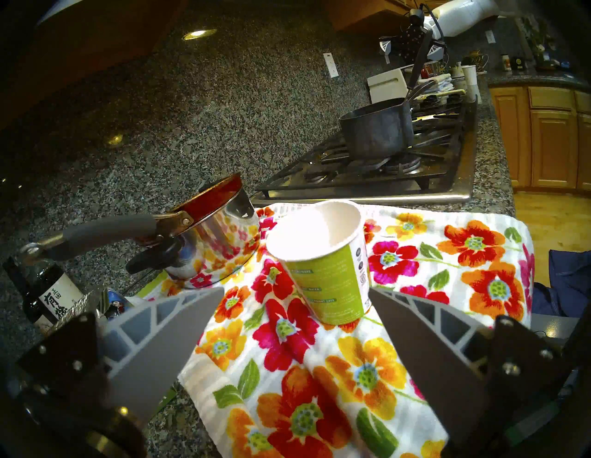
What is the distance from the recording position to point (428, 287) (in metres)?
0.20

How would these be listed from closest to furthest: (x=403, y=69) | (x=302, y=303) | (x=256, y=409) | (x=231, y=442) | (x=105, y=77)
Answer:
(x=231, y=442) < (x=256, y=409) < (x=302, y=303) < (x=105, y=77) < (x=403, y=69)

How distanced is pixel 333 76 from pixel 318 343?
1.12m

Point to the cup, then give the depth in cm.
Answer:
[323,255], 15.6 cm

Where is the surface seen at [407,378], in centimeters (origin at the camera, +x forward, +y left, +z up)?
(14.3, -8.0, -10.5)

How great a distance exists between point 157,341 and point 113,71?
2.063 feet

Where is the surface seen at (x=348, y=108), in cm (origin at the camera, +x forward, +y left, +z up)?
(105.5, -26.4, 59.4)

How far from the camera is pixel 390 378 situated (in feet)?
0.49

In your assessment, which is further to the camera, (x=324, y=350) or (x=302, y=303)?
(x=302, y=303)

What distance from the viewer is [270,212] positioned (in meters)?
0.48

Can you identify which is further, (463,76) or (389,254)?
(463,76)

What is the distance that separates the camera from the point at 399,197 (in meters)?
0.35

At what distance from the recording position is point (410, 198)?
33.3 centimetres

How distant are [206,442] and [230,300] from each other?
167 millimetres

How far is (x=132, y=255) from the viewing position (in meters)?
0.47

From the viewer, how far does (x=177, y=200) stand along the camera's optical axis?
0.54 m

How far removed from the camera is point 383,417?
0.13 m

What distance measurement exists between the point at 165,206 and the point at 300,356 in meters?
0.49
